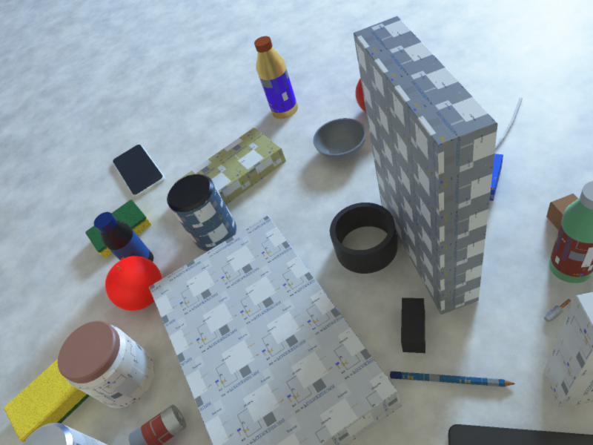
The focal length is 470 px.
Is the gap between the camera and the block located at (413, 325) smaller than 10 inches? (yes/no)

No.

What depth would a depth sensor at the camera report for the plug located at (555, 311) in inches? Reply in plain English.

The distance between the lens and the plug located at (555, 311) is 22.1 inches.

Work out which of the bottle located at (275, 79) and the jar located at (106, 364) is closer to the camera. Reply in plain English.

The nearer to the camera, of the bottle located at (275, 79) and the jar located at (106, 364), is the jar.

i need the depth for the spot at (198, 240)
Give it in inches. Reply in plain English.

The spot at (198, 240) has a depth from the camera of 29.2 inches.

Of the spot at (54, 57) and the spot at (255, 315), which is a longer way from the camera? Reply in plain English.

Measured from the camera, the farther of the spot at (54, 57) and the spot at (255, 315) is the spot at (54, 57).

Compute the depth of the spot at (162, 353) in camera coordinates. Give it in inches. Reply in plain English.

The photo places the spot at (162, 353) at a depth of 26.4 inches.

closest to cam between the spot at (308, 364) and the spot at (305, 257)? Reply in plain English.

Of the spot at (308, 364) and the spot at (305, 257), the one in front from the camera's view is the spot at (308, 364).

How far is the spot at (335, 149) from where the picture was taken in inches? Reply in plain English.

The distance between the lens and the spot at (335, 149) is 32.8 inches.

